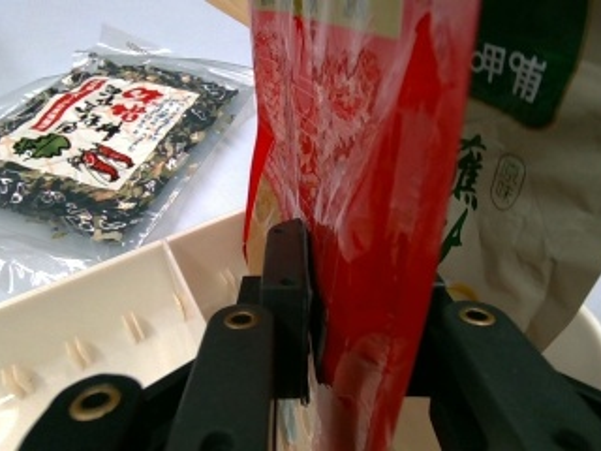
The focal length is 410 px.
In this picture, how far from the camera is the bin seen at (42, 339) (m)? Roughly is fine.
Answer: 0.17
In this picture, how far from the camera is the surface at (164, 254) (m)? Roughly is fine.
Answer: 0.18
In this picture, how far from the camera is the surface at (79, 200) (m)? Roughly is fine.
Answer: 0.25
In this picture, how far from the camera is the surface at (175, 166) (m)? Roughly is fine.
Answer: 0.27
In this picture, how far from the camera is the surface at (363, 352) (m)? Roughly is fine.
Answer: 0.07
